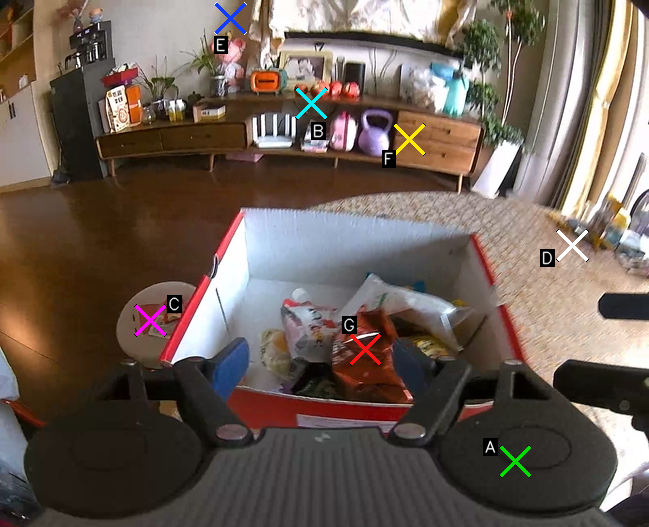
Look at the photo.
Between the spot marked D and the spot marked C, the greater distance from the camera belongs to the spot marked C.
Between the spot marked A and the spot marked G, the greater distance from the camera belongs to the spot marked G.
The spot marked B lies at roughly 1.70 m from the camera.
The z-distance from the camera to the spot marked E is 1.36 m.
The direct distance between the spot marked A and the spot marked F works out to 1.76 m.
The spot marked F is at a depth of 1.55 m.
